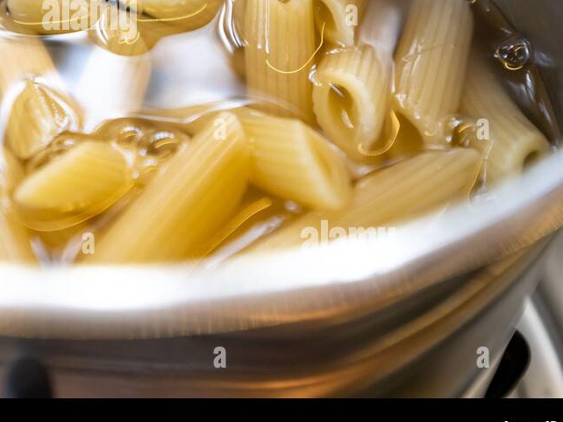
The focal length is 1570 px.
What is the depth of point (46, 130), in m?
0.306
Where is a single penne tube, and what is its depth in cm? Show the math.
Location: (387, 198)
Endpoints: (252, 251), (481, 160)
Size in the image = √((481 − 252)² + (251 − 160)²) = 246 px
Real size ≈ 4.5 cm
Depth = focal length × real size ÷ size in the image = 1570 × 4.5 ÷ 246 = 28.7 cm
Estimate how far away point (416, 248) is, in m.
0.222
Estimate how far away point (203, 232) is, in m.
0.284
